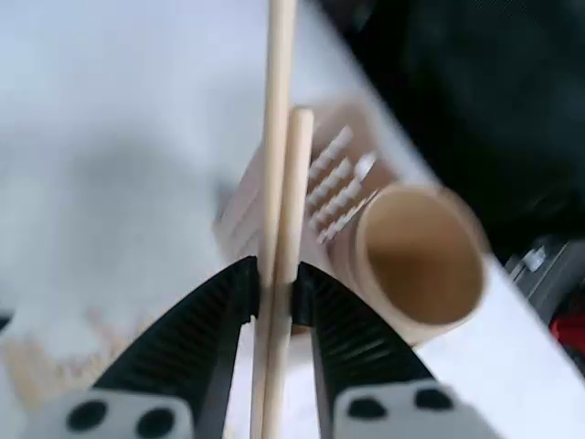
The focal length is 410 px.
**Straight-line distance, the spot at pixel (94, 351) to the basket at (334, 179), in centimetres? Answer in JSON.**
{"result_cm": 21.9}

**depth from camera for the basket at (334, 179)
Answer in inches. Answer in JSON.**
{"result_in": 12.8}

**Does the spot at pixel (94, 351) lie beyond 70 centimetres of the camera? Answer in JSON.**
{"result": false}

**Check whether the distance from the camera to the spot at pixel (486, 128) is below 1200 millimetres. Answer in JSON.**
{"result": true}

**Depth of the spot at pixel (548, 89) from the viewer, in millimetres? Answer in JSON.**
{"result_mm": 433}

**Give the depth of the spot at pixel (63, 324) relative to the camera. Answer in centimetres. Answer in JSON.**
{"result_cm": 30.4}

